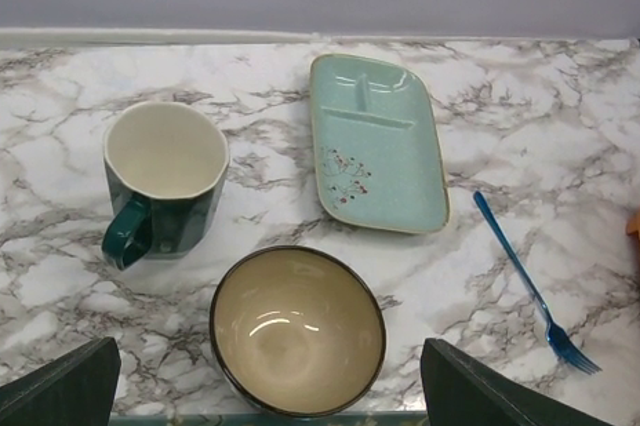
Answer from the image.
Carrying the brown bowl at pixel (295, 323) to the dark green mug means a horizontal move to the left in the frame.
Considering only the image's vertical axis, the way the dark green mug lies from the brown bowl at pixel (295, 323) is up.
